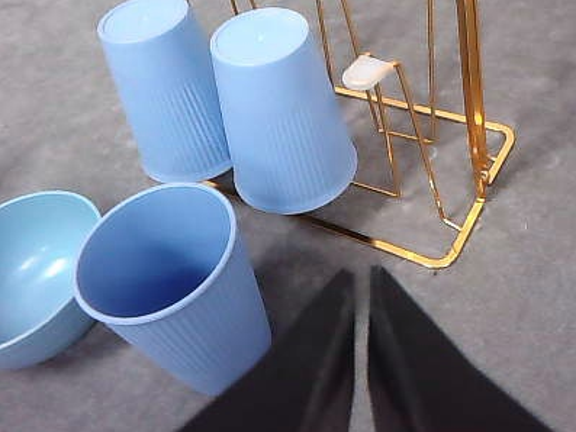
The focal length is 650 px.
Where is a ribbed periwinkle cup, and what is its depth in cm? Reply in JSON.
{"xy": [293, 154], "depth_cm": 38.1}
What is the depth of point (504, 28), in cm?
55.3
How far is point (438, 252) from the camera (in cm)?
41.0
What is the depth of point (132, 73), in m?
0.392
